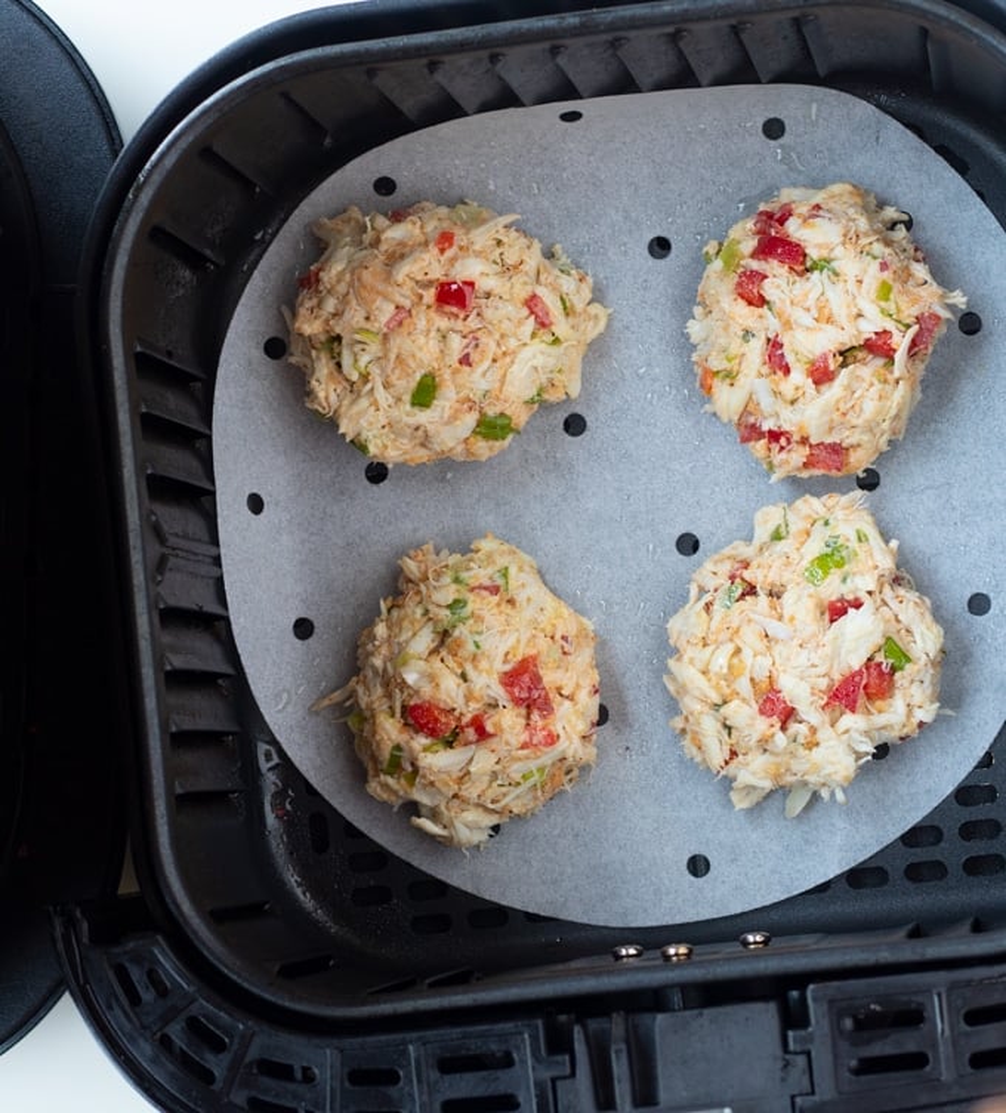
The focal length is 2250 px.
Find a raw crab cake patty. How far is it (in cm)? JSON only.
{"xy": [801, 653], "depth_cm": 54.6}
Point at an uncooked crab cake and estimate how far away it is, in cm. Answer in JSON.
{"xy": [438, 329], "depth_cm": 55.0}
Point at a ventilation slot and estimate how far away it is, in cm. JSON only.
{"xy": [883, 1019], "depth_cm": 50.2}
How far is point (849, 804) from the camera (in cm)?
56.4
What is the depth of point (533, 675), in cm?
55.2
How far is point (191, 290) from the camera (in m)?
0.557
